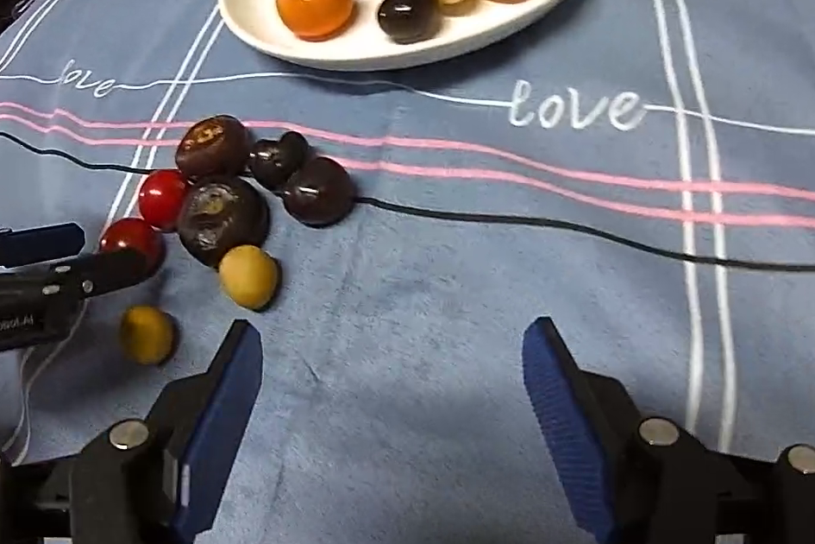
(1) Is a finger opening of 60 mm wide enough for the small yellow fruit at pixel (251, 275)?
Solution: yes
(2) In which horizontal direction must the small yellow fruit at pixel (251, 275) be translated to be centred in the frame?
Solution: right
